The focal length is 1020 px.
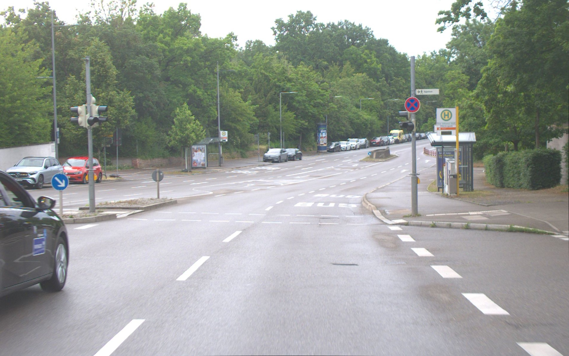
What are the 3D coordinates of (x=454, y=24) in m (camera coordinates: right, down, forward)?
(6.56, -5.70, 38.89)

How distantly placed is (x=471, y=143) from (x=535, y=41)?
10974mm

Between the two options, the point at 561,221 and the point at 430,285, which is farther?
the point at 561,221

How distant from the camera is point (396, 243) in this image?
18.7 m

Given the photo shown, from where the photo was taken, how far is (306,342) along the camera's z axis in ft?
28.4

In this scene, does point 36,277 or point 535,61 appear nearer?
point 36,277

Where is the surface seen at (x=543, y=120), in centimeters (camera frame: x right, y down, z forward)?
(1209, -251, 4716)

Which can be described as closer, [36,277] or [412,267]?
[36,277]

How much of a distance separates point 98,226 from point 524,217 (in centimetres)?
986

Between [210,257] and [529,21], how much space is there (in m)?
22.7

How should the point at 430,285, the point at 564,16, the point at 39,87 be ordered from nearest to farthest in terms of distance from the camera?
the point at 430,285
the point at 564,16
the point at 39,87

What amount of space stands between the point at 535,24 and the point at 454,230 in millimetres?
15625

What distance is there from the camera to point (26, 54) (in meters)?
68.2

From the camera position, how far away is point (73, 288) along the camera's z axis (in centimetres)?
1202

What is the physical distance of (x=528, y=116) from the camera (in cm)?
4697

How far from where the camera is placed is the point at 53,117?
67363 millimetres

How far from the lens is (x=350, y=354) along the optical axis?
8.07 metres

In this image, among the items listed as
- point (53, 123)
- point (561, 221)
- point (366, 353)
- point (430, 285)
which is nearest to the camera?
point (366, 353)

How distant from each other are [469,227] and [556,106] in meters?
24.6

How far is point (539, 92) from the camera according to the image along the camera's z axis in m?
42.7

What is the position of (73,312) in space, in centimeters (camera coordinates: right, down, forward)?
(-208, 137, 1013)

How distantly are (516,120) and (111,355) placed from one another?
46.0 meters

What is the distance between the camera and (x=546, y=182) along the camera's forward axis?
143 ft
